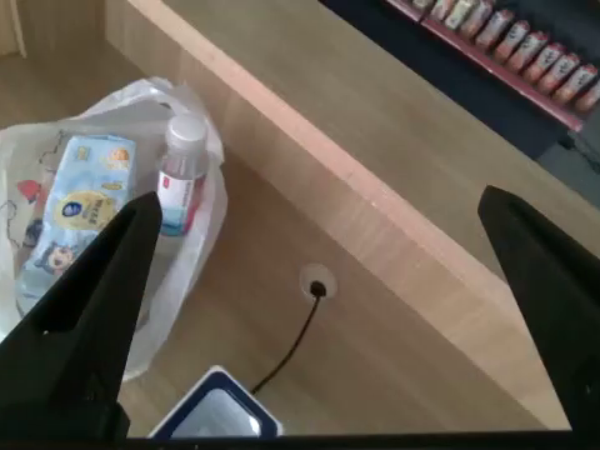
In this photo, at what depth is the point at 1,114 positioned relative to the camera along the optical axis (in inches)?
22.36

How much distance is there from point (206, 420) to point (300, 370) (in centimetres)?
16.1

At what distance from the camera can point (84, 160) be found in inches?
17.84

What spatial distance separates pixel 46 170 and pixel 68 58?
328mm

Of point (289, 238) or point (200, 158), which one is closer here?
point (200, 158)

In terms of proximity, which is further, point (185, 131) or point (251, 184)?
point (251, 184)

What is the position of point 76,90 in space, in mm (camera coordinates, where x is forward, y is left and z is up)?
(652, 365, 220)

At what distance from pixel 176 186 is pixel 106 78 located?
39.5 centimetres

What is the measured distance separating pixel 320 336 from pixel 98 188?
1.122 ft

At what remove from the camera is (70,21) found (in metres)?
0.66

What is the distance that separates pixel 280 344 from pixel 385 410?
16.3 centimetres

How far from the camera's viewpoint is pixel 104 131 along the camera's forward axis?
0.49m

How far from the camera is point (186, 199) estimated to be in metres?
0.45

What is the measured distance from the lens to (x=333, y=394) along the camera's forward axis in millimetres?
526

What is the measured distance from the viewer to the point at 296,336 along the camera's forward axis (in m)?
0.55

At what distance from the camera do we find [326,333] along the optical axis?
57.3 centimetres

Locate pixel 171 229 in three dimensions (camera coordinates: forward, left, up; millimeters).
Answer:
(476, 151, -5)

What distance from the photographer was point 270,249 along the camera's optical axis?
2.054 ft

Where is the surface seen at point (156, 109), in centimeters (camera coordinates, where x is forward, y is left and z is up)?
(48.7, 17.3, 14.0)

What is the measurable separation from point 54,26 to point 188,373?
586mm

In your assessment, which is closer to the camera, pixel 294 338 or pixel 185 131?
pixel 185 131

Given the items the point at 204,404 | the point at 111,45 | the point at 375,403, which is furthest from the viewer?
the point at 111,45

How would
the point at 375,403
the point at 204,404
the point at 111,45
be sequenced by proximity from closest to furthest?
the point at 204,404
the point at 375,403
the point at 111,45
